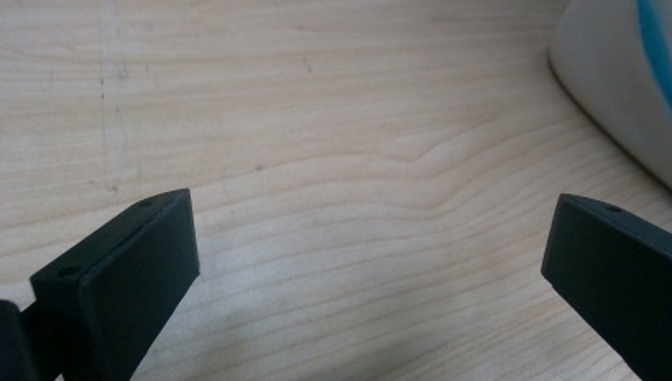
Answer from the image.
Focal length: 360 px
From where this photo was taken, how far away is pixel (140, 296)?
6.6 cm.
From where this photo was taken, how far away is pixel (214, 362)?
10.8 cm.
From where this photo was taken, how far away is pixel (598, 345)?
12.4 cm.
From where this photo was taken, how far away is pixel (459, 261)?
13.6 cm.
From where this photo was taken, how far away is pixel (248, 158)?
15.2 cm.
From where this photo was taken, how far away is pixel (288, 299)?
12.1 cm.
